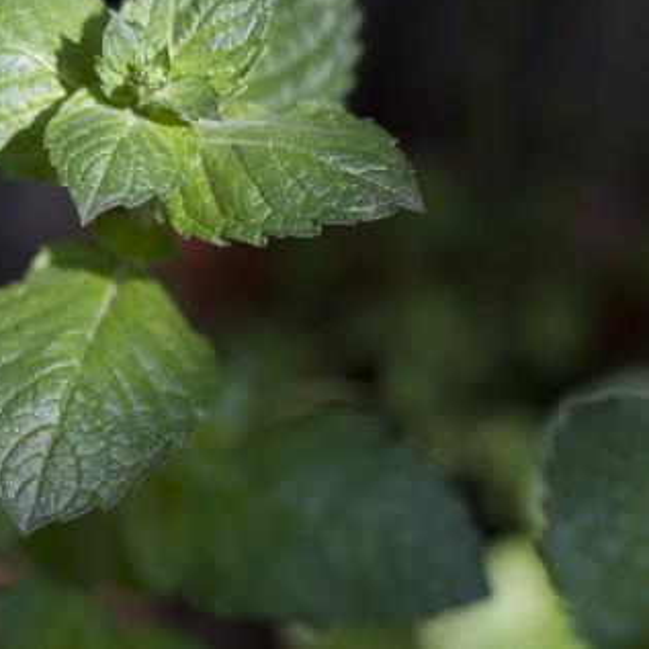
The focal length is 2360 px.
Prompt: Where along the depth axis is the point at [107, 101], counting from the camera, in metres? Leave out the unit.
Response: 0.306

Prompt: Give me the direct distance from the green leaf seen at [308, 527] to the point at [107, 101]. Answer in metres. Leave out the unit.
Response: 0.083

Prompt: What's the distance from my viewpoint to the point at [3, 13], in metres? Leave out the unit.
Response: 0.309

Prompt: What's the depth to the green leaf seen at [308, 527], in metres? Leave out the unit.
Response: 0.354

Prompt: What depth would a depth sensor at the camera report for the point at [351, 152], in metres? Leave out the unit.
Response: 0.294

